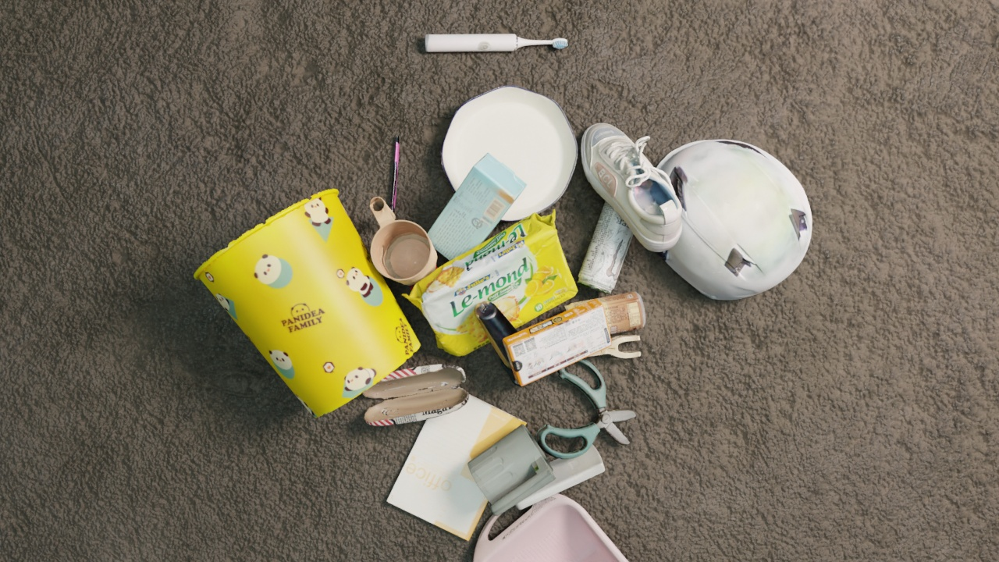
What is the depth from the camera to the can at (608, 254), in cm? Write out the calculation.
Edges: (616, 212), (590, 287)
Real span across the line of sight ≈ 12.2 cm
Span in pixels = √((616 − 590)² + (287 − 212)²) = 79 px
Focal length ≈ 720 px
Distance = focal length × real span ÷ span in pixels = 720 × 12.2 ÷ 79 = 111.2 cm
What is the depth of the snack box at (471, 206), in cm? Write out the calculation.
Edges: (508, 167), (441, 255)
Real span across the line of sight ≈ 16.1 cm
Span in pixels = √((508 − 441)² + (255 − 167)²) = 111 px
Distance = focal length × real span ÷ span in pixels = 720 × 16.1 ÷ 111 = 104.4 cm
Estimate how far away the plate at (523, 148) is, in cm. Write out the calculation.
Edges: (440, 154), (578, 154)
Real span across the line of sight ≈ 21.2 cm
Span in pixels = 578 − 440 = 138 px
Distance = focal length × real span ÷ span in pixels = 720 × 21.2 ÷ 138 = 110.6 cm
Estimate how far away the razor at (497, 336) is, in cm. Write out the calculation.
Edges: (477, 306), (517, 383)
Real span across the line of sight ≈ 13.0 cm
Span in pixels = √((517 − 477)² + (383 − 306)²) = 87 px
Distance = focal length × real span ÷ span in pixels = 720 × 13.0 ÷ 87 = 107.6 cm
